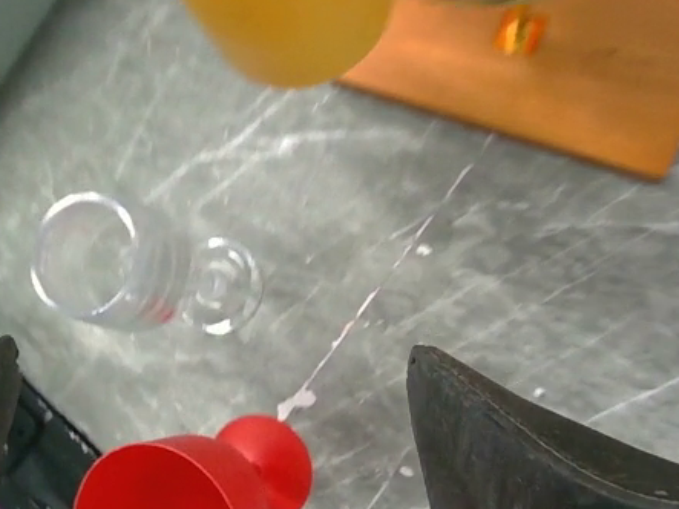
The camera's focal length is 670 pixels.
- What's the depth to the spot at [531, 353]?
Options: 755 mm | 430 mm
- 430 mm
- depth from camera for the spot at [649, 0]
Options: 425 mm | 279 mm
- 425 mm
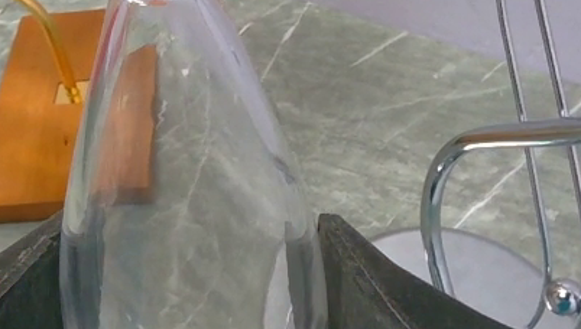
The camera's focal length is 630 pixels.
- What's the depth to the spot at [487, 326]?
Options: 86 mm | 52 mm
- 86 mm
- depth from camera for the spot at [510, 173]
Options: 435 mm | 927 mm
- 435 mm
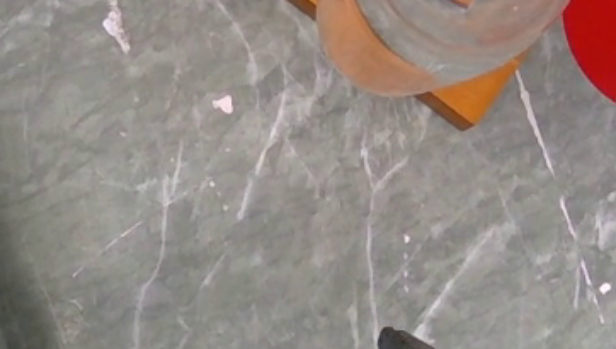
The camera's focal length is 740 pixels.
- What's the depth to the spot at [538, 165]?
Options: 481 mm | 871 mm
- 481 mm
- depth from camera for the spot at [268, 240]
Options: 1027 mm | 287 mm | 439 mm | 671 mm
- 439 mm
